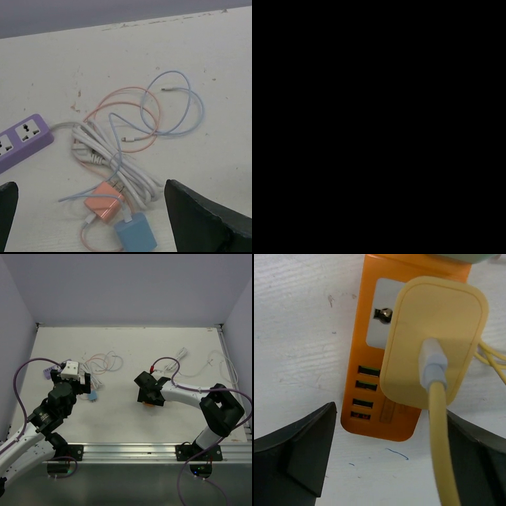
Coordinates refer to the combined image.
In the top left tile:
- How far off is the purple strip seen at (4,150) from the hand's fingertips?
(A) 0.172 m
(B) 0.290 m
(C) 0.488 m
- (B) 0.290 m
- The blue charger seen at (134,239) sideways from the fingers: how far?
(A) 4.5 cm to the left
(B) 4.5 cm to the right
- (B) 4.5 cm to the right
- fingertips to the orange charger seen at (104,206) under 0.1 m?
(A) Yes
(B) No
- (B) No
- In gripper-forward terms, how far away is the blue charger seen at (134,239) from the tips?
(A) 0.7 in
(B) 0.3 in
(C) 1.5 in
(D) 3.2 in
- (C) 1.5 in
